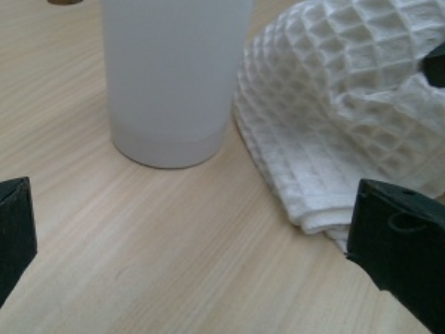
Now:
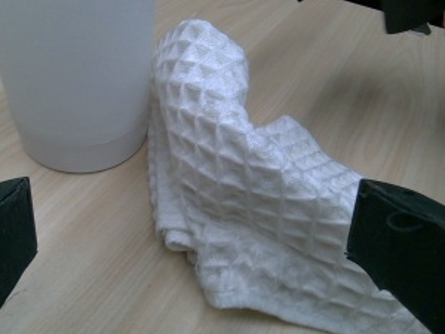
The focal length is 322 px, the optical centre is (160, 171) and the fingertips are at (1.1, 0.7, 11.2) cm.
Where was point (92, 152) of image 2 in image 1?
[183, 148]
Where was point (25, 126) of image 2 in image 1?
[121, 121]
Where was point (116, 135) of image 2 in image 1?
[205, 134]
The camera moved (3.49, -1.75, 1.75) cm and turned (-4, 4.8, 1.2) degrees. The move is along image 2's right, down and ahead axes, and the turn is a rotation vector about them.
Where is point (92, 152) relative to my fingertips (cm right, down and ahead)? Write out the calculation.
Match in image 1: (183, 148)
Lens distortion: small
Corrected for the turn = (183, 148) rotated by (4, -4.8, -1.2) degrees = (155, 125)
Disparity in x = 155 - 92 = 63 px
Pixels from centre = 155 - 160 = -5 px
Depth = (focal length * move right - pixels from centre * move ahead) / disparity = (322 * 3.49 - (-5) * 1.75) / 63 = (1123.78 - (-8.75)) / 63 = 1132.53 / 63 = 18.0 cm
Right of the camera = (x - centre x) * depth / focal length = (92 - 160) * 18.0 / 322 = -3.8 cm
Down from the camera = (y - centre y) * depth / focal length = (152 - 171) * 18.0 / 322 = -1.1 cm
Offset = (right, down, depth) - fingertips = (-3.8, -1.1, 18.0) - (1.1, 0.7, 11.2) = (-4.9, -1.8, 6.8) cm
Would closing now pinch that exact spot? no
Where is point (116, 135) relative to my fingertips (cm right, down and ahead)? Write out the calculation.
Match in image 1: (205, 134)
Lens distortion: small
Corrected for the turn = (205, 134) rotated by (4, -4.8, -1.2) degrees = (177, 111)
Disparity in x = 177 - 116 = 61 px
Pixels from centre = 177 - 160 = 17 px
Depth = (focal length * move right - pixels from centre * move ahead) / disparity = (322 * 3.49 - 17 * 1.75) / 61 = (1123.78 - 29.75) / 61 = 1094.03 / 61 = 17.9 cm
Right of the camera = (x - centre x) * depth / focal length = (116 - 160) * 17.9 / 322 = -2.4 cm
Down from the camera = (y - centre y) * depth / focal length = (135 - 171) * 17.9 / 322 = -2.0 cm
Offset = (right, down, depth) - fingertips = (-2.4, -2.0, 17.9) - (1.1, 0.7, 11.2) = (-3.5, -2.7, 6.7) cm
Would closing now pinch that exact spot? no
